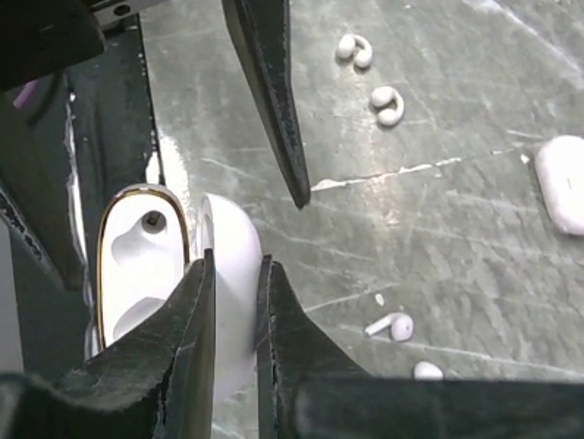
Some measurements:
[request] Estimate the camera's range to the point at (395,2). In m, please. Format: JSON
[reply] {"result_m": 0.439}
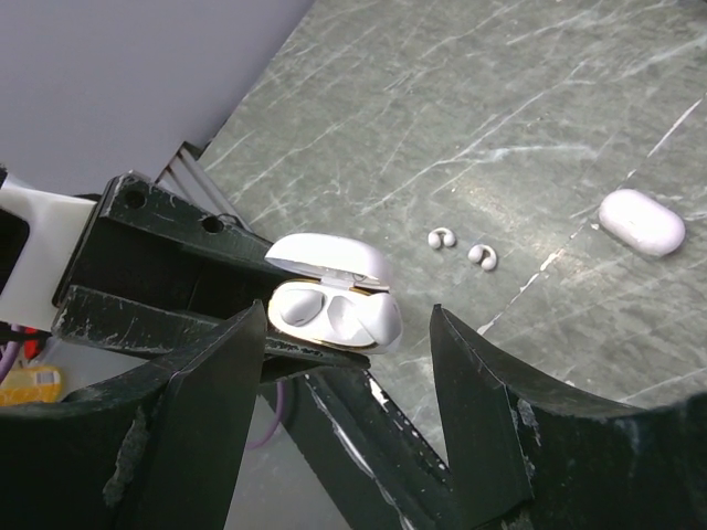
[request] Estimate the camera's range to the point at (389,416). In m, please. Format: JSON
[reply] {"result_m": 0.441}
